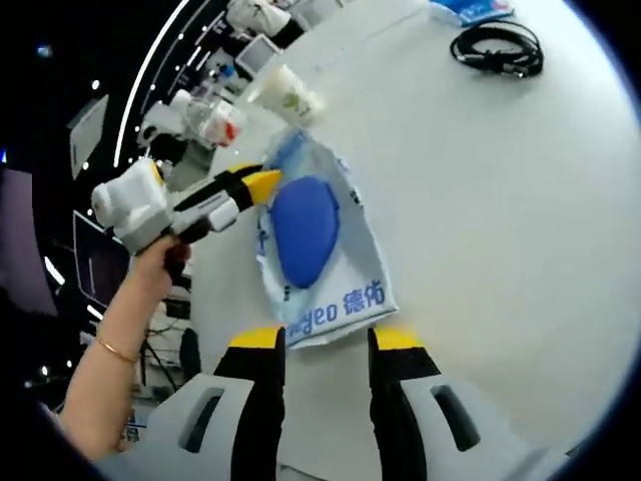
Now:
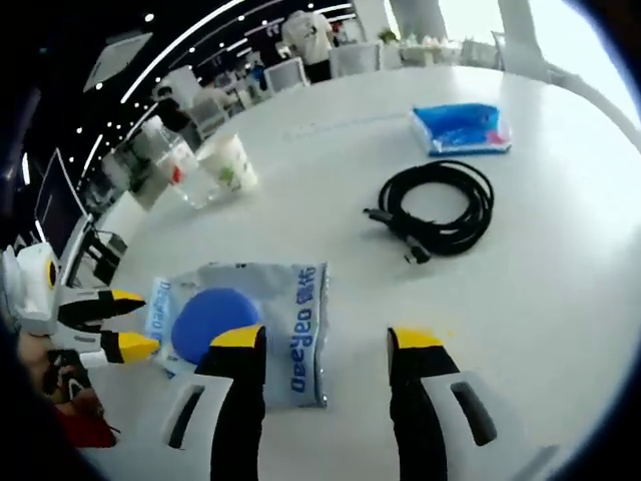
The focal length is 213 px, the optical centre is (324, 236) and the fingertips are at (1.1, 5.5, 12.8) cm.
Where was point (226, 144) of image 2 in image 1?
[280, 71]
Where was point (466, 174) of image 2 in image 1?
[503, 29]
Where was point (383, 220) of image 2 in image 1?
[476, 63]
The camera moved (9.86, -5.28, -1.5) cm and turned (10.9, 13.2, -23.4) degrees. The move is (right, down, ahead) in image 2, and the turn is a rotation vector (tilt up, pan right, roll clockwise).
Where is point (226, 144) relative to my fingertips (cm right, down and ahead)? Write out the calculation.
Same point in image 1: (280, 71)
Lens distortion: too large to triangulate
Depth ≈ 22.8 cm
Right of the camera ≈ -12.2 cm
Down from the camera ≈ -11.5 cm
Offset = (right, down, depth) - fingertips = (-12.2, -11.5, 22.8) - (1.1, 5.5, 12.8) = (-13.3, -17.0, 10.0) cm
Between the fingers? no
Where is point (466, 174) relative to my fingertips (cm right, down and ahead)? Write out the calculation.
Same point in image 1: (503, 29)
Lens distortion: too large to triangulate
Depth ≈ 16.9 cm
Right of the camera ≈ 13.9 cm
Down from the camera ≈ -6.1 cm
Offset = (right, down, depth) - fingertips = (13.9, -6.1, 16.9) - (1.1, 5.5, 12.8) = (12.8, -11.6, 4.1) cm
Between the fingers? no
